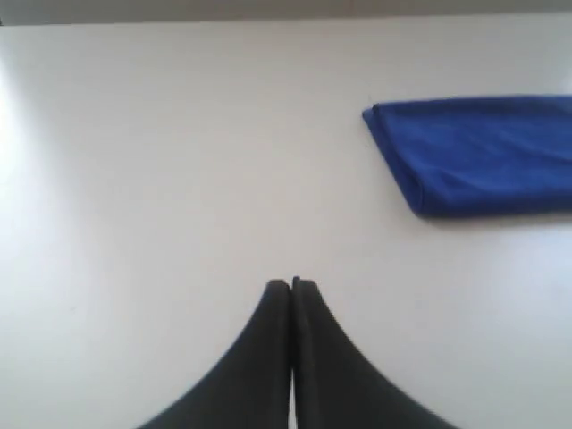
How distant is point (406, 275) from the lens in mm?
291

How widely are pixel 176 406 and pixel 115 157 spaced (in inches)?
14.34

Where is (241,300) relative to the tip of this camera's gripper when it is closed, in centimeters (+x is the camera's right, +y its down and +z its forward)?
(-2.8, 3.4, 15.5)

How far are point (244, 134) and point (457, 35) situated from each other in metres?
0.403

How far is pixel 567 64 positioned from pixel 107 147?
1.831 ft

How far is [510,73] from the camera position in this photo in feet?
1.766

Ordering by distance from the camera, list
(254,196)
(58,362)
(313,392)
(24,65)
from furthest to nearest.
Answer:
(24,65) → (254,196) → (58,362) → (313,392)

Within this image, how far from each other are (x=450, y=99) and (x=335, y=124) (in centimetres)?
11.9

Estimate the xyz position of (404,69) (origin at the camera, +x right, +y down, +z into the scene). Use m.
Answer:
(0.149, -0.156, 0.550)

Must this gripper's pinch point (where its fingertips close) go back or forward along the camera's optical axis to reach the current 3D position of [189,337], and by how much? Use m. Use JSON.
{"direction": "forward", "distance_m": 0.135}

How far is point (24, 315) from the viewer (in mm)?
266

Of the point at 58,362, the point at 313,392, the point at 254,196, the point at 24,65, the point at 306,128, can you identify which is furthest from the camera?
the point at 24,65

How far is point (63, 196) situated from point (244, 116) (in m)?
0.188

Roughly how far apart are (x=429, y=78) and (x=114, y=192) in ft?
1.250

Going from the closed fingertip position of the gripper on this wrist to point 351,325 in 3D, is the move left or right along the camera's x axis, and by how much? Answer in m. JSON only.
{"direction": "right", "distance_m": 0.038}

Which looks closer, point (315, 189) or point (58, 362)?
point (58, 362)

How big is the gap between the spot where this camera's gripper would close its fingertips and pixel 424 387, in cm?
14.8

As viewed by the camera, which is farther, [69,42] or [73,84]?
[69,42]

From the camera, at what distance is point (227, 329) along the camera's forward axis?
0.258m

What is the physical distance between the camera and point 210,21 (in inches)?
27.98

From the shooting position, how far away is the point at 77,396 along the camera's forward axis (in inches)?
8.93

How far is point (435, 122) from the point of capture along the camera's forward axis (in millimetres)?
428

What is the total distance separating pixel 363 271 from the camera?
0.962 feet

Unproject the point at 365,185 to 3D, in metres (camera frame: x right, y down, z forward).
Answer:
(0.067, -0.008, 0.368)

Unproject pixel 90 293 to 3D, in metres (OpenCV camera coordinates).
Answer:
(-0.122, 0.062, 0.279)

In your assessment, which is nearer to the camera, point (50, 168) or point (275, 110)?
point (50, 168)

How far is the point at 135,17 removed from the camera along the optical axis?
710mm
